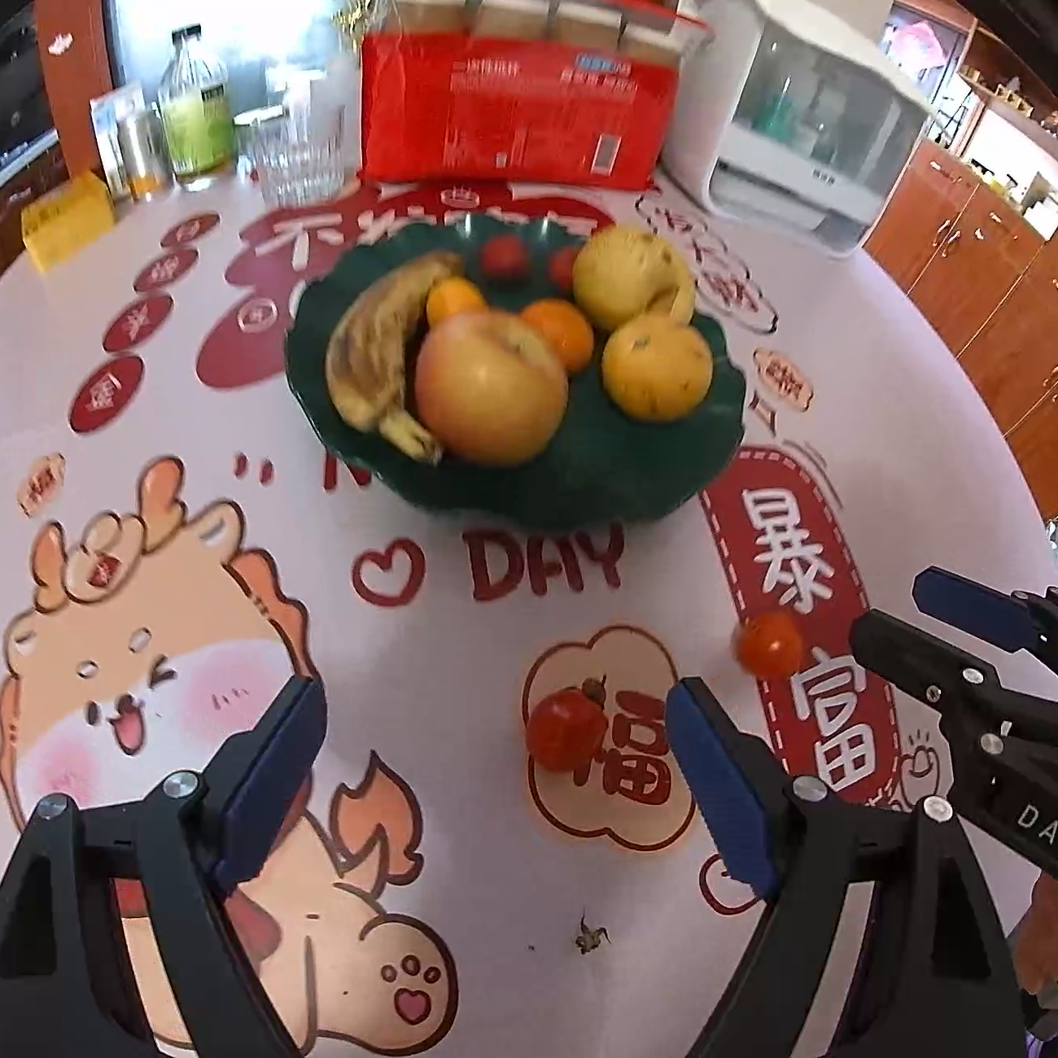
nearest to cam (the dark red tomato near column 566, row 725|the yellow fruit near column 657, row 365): dark red tomato
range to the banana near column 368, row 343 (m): 0.197
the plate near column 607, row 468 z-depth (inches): 8.7
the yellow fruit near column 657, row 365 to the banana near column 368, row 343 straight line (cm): 12.6
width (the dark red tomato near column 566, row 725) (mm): 28
